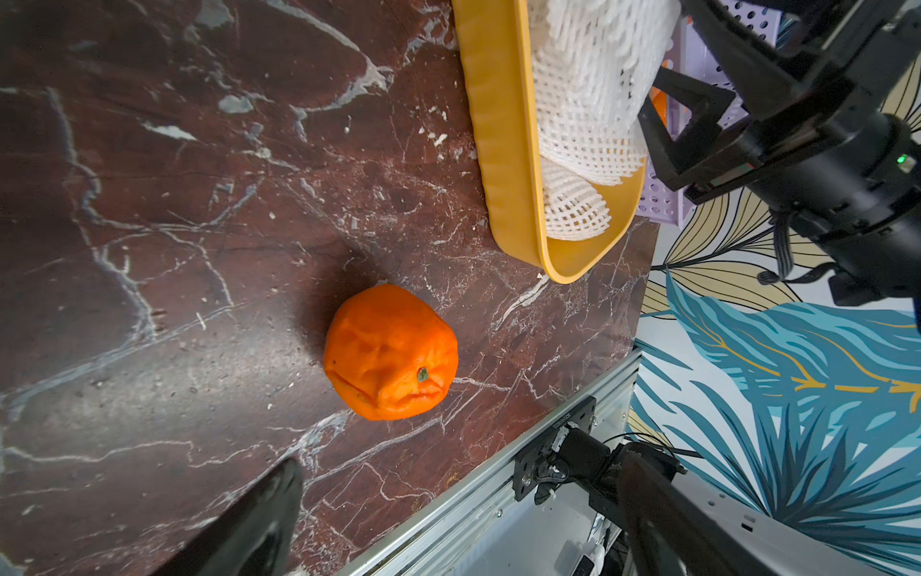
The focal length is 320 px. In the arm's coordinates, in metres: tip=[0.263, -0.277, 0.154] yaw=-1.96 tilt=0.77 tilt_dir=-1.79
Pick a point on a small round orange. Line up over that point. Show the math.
Small round orange: pixel (391, 344)
Where the gripper would land: (297, 318)
Error right in the image ~ 0.027 m
Error up in the image ~ -0.003 m
Image right, in the arm's axes = (cos(yaw), sin(yaw)) = (cos(-1.96), sin(-1.96)) = (-0.379, -0.925)
Image up, in the arm's axes = (-sin(yaw), cos(yaw)) = (0.925, -0.379)
Move = error right * image right + error up * image up = 0.027 * (-0.379, -0.925) + (-0.003) * (0.925, -0.379) = (-0.013, -0.024) m
Goal = tip + move = (0.263, -0.277) + (-0.013, -0.024) = (0.250, -0.301) m
Length of the move = sqrt((-0.013)**2 + (-0.024)**2) = 0.027 m
Lined up before moving (within 0.02 m)? 0.027 >= 0.02, so no
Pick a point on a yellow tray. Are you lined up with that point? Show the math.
Yellow tray: pixel (494, 37)
Where the gripper would land: (297, 318)
Error right in the image ~ 0.112 m
Error up in the image ~ 0.141 m
Image right, in the arm's axes = (cos(yaw), sin(yaw)) = (cos(-1.96), sin(-1.96)) = (-0.379, -0.925)
Image up, in the arm's axes = (-sin(yaw), cos(yaw)) = (0.925, -0.379)
Move = error right * image right + error up * image up = 0.112 * (-0.379, -0.925) + 0.141 * (0.925, -0.379) = (0.088, -0.157) m
Goal = tip + move = (0.263, -0.277) + (0.088, -0.157) = (0.351, -0.434) m
Length of the move = sqrt(0.088**2 + (-0.157)**2) = 0.180 m
Lined up (within 0.02 m)? 0.180 >= 0.02, so no
